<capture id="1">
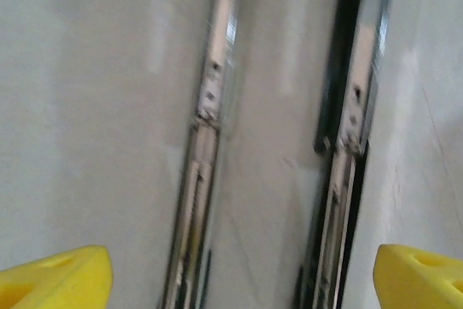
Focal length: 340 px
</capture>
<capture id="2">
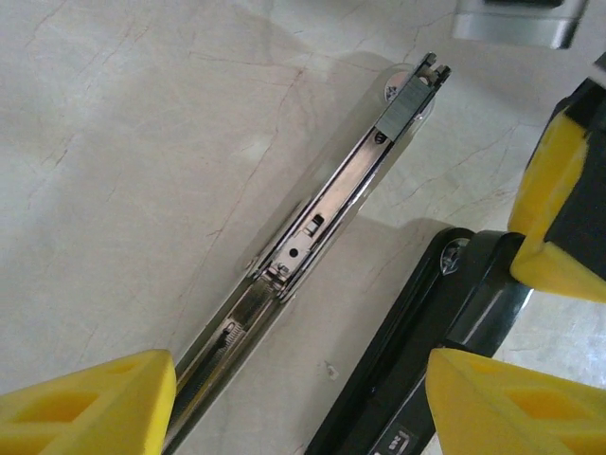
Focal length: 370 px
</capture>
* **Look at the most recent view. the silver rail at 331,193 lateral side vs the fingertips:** Right.
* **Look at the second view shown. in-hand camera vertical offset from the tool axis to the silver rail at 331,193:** Up: 1.2 cm.
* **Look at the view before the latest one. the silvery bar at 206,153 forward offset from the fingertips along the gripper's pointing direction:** 10.9 cm.
